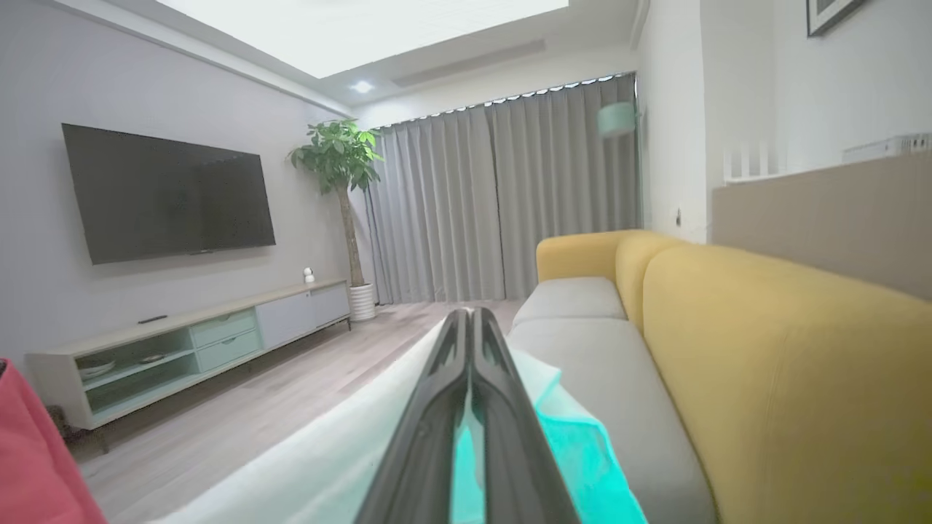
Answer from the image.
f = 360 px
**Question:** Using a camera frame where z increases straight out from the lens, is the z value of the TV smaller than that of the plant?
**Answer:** Yes

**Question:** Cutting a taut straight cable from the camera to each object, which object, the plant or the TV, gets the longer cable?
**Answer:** The plant

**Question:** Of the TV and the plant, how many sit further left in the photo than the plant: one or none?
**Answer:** One

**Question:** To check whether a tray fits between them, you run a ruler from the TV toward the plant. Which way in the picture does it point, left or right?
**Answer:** Right

